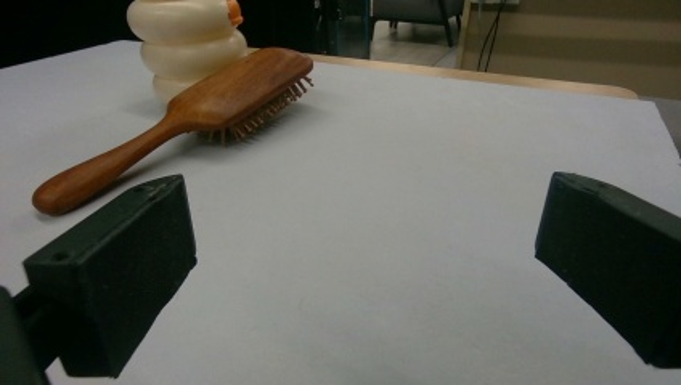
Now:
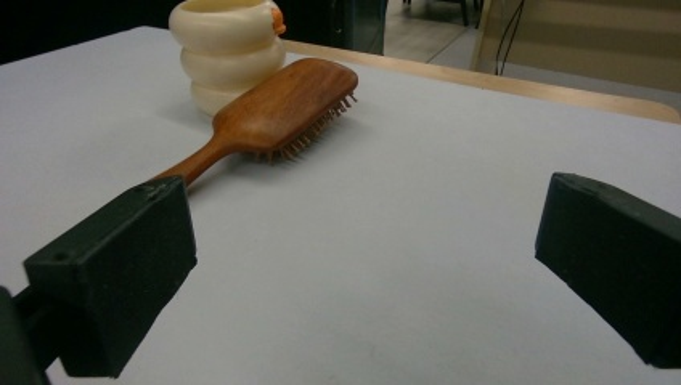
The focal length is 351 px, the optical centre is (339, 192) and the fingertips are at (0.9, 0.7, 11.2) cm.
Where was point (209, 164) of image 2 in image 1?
[158, 143]
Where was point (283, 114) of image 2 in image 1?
[234, 94]
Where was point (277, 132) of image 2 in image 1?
[226, 110]
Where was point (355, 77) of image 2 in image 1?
[310, 62]
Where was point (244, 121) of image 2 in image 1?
[195, 101]
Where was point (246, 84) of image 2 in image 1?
[204, 73]
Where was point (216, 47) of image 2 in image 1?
[171, 36]
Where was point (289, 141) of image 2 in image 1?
[240, 120]
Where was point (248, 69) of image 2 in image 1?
[205, 59]
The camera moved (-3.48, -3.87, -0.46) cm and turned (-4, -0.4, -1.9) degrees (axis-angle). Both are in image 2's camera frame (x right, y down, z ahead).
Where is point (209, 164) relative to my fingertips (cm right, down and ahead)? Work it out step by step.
In image 1: (158, 143)
Lens distortion: small
With the camera's turn undone = (158, 143) rotated by (4, 0.4, 1.9) degrees = (161, 112)
Shift in y = 112 − 164 = -52 px
Pixels from centre = 112 − 192 = -80 px
Depth = (focal length × move down − pixels from centre × move ahead) / shift = (351 × (-3.87) − (-80) × (-0.46)) / (-52) = (-1358.37 − 36.8) / (-52) = -1395.17 / (-52) = 26.8 cm
Right of the camera = (x − centre x) × depth / focal length = (209 − 339) × 26.8 / 351 = -9.9 cm
Down from the camera = (y − centre y) × depth / focal length = (164 − 192) × 26.8 / 351 = -2.1 cm
From the fingertips = (right, down, depth) − fingertips = (-9.9, -2.1, 26.8) − (0.9, 0.7, 11.2) = (-10.8, -2.8, 15.6) cm
Is that point where the fingertips would close? no
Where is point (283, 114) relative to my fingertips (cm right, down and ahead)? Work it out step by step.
In image 1: (234, 94)
Lens distortion: small
With the camera's turn undone = (234, 94) rotated by (4, 0.4, 1.9) degrees = (238, 64)
Shift in y = 64 − 114 = -50 px
Pixels from centre = 64 − 192 = -128 px
Depth = (focal length × move down − pixels from centre × move ahead) / shift = (351 × (-3.87) − (-128) × (-0.46)) / (-50) = (-1358.37 − 58.88) / (-50) = -1417.25 / (-50) = 28.3 cm
Right of the camera = (x − centre x) × depth / focal length = (283 − 339) × 28.3 / 351 = -4.5 cm
Down from the camera = (y − centre y) × depth / focal length = (114 − 192) × 28.3 / 351 = -6.3 cm
From the fingertips = (right, down, depth) − fingertips = (-4.5, -6.3, 28.3) − (0.9, 0.7, 11.2) = (-5.4, -7.0, 17.1) cm
Is that point where the fingertips would close? no
